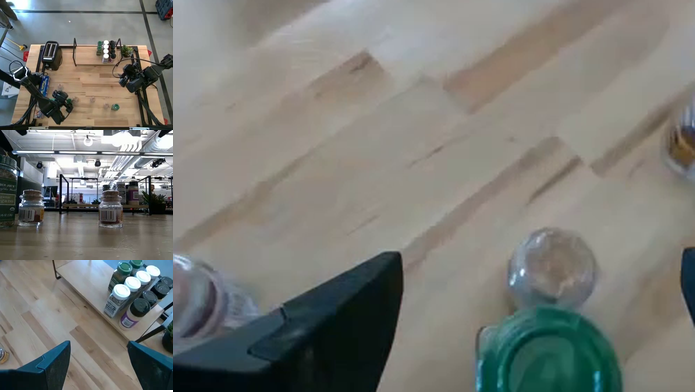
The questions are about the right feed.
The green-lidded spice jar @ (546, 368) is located 0.047 m from the end effector's fingertips.
